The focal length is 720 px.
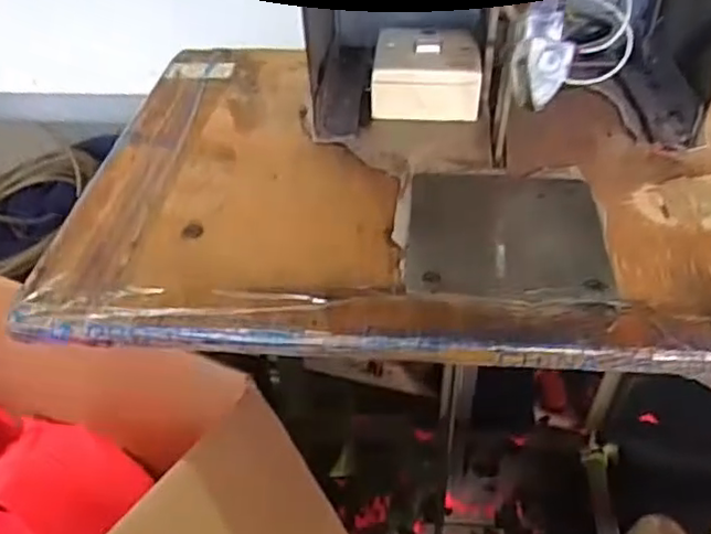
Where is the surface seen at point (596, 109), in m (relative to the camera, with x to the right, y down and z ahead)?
(0.200, -0.130, 0.593)

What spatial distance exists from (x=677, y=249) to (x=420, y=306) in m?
0.174

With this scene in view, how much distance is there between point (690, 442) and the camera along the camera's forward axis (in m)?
0.976

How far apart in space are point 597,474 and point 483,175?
0.612m

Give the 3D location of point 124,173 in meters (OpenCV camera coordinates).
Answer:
(-0.170, -0.068, 0.526)

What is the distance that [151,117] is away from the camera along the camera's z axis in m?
0.597

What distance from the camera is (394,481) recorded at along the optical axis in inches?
44.54

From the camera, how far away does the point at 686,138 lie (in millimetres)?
547

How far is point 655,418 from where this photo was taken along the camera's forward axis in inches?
39.84

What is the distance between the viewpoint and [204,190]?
513 mm

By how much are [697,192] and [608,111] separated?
119 millimetres

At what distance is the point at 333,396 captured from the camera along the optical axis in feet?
3.772

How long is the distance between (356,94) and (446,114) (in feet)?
0.259

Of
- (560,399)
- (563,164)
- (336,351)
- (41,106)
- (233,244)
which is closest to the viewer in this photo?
(336,351)

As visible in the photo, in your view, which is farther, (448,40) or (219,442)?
(448,40)

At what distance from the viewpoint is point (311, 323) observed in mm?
410

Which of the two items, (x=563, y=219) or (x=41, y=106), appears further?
(x=41, y=106)

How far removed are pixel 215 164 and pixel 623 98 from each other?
34.1 centimetres

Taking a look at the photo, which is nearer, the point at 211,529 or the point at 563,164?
the point at 211,529

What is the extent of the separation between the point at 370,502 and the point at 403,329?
77.9 centimetres

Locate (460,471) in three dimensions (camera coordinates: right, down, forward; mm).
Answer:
(170, 330, 1152)

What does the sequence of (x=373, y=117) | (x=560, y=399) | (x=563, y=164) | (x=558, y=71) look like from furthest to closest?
(x=560, y=399) > (x=373, y=117) > (x=563, y=164) > (x=558, y=71)

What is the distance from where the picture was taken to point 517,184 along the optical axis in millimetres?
512
